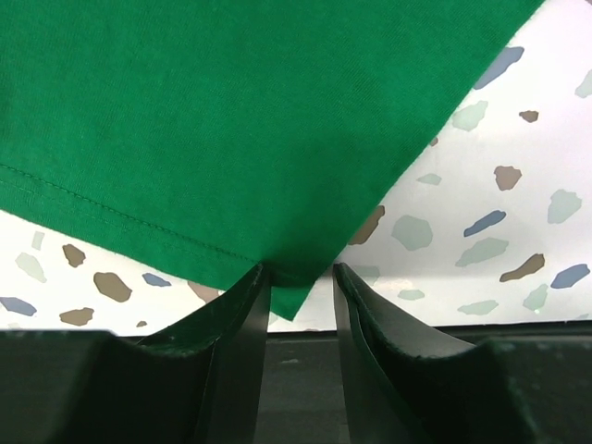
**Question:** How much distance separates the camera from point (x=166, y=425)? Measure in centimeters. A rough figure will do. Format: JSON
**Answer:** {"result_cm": 5}

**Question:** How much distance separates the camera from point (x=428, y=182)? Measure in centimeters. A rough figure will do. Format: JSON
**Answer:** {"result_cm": 13}

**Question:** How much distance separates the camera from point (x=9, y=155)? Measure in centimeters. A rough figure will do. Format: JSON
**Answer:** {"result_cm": 12}

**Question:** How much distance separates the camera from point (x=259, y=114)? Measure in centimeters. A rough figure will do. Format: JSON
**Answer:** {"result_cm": 11}

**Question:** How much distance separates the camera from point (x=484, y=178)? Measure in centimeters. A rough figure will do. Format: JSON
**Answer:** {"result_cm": 13}

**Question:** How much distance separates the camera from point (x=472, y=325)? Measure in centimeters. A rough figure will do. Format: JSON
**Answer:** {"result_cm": 17}

